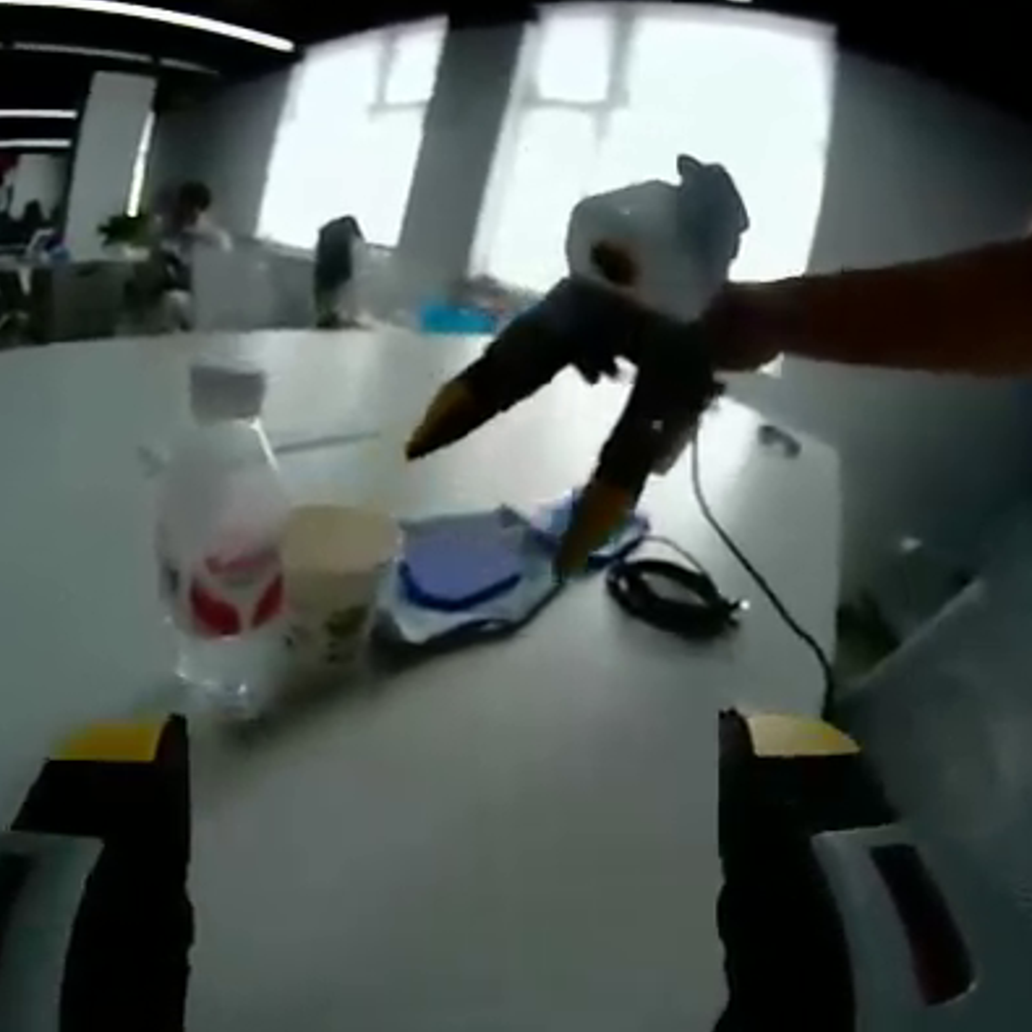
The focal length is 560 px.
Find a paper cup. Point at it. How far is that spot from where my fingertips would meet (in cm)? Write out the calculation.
Where the fingertips would meet: pixel (427, 699), depth ≈ 12.4 cm
Paper cup: pixel (340, 552), depth ≈ 28.4 cm
Ahead = object depth − fingertip depth = 28.4 − 12.4 = 16.0 cm
Right of the fingertips ≈ -4.8 cm
Down from the fingertips ≈ -1.6 cm
Distance = √(ahead² + right² + down²) = √(16.0² + (-4.8)² + (-1.6)²) = 16.8 cm
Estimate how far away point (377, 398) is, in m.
0.846
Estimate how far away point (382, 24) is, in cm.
295.7
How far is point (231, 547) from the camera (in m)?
0.213
